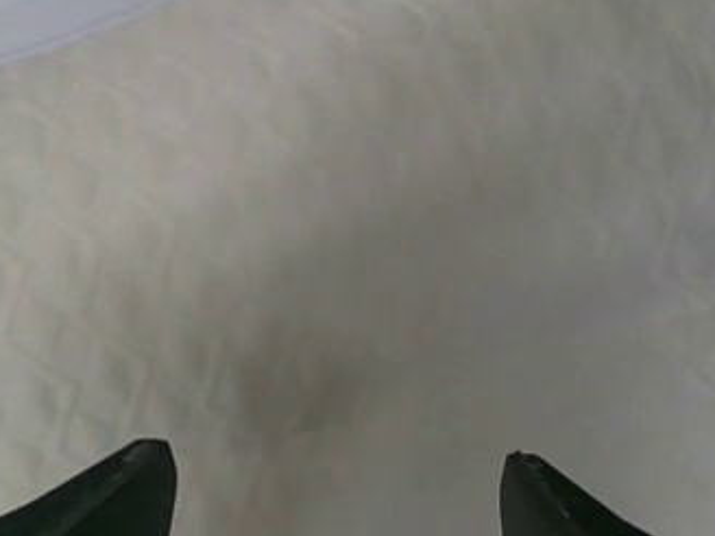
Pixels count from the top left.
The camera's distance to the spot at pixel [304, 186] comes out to 18.4cm.
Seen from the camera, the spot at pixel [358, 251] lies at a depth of 18.3cm.
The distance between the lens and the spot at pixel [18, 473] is 18.0cm.
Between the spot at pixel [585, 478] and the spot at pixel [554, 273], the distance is 4.5cm.
